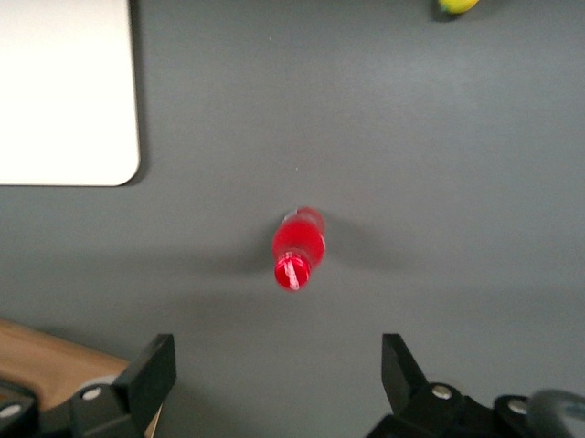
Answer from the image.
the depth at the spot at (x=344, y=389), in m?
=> 0.481 m
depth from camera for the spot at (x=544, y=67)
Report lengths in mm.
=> 390 mm
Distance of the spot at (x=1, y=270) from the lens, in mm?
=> 469 mm
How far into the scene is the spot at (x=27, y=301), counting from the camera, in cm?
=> 47.7 cm
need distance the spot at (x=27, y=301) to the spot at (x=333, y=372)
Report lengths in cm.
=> 42.8 cm
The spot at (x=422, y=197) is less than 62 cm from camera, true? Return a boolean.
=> True
